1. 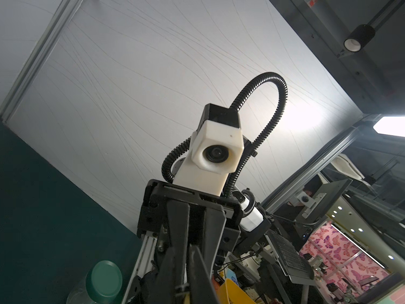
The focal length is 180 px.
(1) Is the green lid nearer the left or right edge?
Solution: left
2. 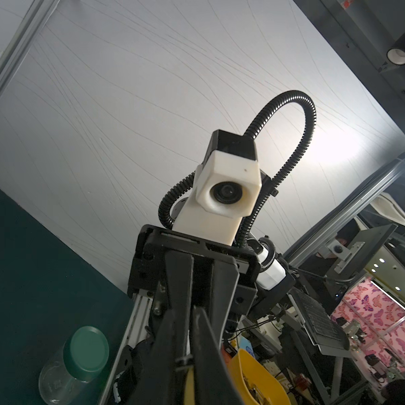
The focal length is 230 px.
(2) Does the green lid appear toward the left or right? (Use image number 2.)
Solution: left
